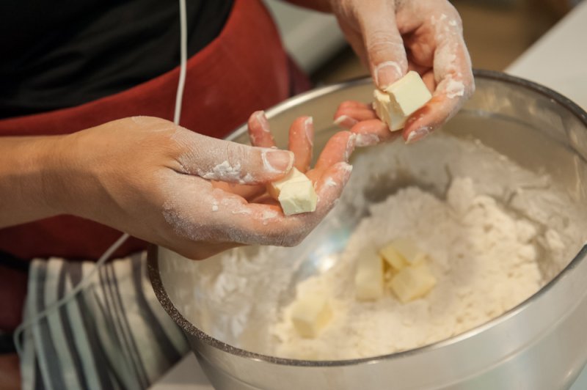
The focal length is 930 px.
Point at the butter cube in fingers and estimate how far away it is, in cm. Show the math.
Pixel: (400, 100)
Edges: (380, 119), (423, 81)
Apparent size = sqrt((423 - 380)^2 + (119 - 81)^2) = 57 px
Actual size: about 2.9 cm
Distance from the camera = focal length * actual size / apparent size = 930 * 2.9 / 57 = 47.3 cm
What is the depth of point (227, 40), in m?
0.602
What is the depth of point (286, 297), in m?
0.582
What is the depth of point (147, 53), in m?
0.592
